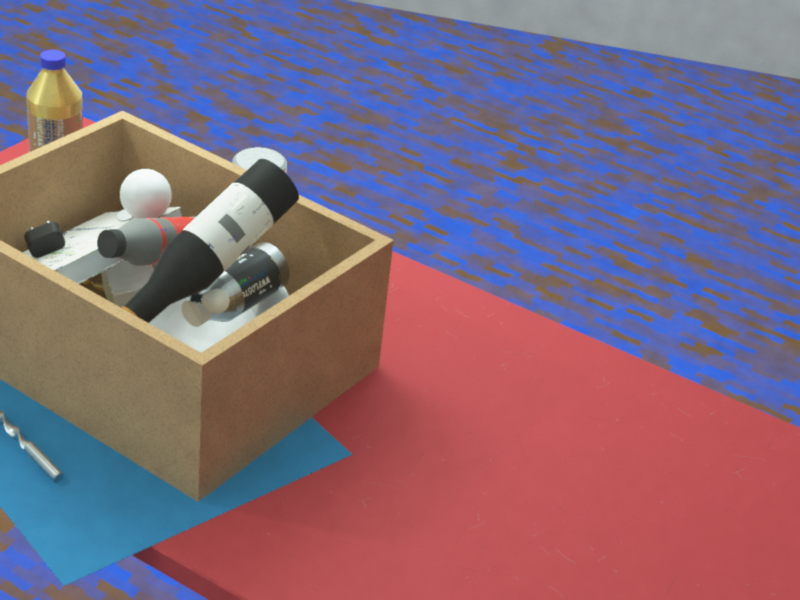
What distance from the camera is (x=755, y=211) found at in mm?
3893

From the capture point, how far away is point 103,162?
5.560 feet

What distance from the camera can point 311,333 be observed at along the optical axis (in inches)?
57.77

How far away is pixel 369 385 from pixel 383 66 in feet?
9.555

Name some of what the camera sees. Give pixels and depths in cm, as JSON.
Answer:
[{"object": "charger", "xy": [44, 239], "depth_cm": 155.8}]

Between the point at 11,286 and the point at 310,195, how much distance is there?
2292 mm

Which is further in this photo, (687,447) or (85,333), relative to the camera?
(687,447)

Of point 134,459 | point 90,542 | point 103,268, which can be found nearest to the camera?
point 90,542

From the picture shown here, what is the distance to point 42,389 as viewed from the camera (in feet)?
4.925

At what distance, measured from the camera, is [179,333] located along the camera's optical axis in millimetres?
1570

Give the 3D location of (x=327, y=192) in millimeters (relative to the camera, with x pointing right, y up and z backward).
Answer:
(-189, 280, -3747)

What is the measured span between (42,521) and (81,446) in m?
0.113

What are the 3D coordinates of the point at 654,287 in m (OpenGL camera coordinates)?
(0.625, 0.031, -3.532)

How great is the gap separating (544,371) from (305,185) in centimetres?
218.6

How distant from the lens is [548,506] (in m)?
1.465

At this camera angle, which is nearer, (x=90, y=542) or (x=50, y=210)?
(x=90, y=542)

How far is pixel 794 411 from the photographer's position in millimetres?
3177

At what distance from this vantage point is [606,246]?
366.7 centimetres
